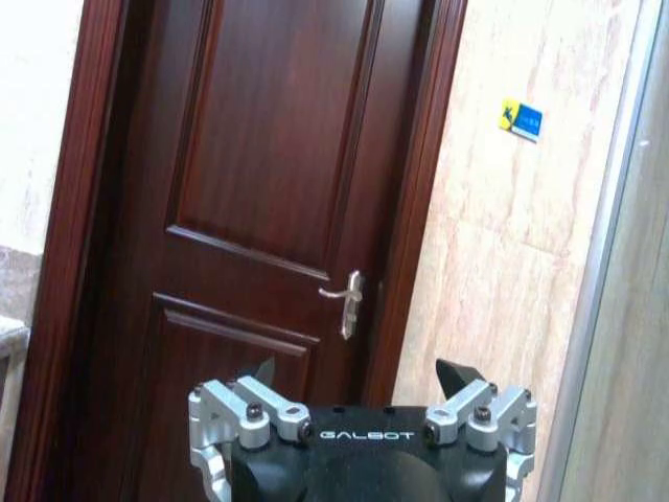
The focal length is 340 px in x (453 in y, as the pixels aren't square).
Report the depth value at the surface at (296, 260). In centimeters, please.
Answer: 92.7 cm
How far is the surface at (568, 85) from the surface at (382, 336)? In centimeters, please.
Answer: 74.8 cm
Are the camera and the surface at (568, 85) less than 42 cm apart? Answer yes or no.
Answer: no
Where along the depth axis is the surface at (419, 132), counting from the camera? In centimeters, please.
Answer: 86.5 cm
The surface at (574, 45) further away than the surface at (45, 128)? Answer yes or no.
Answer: yes
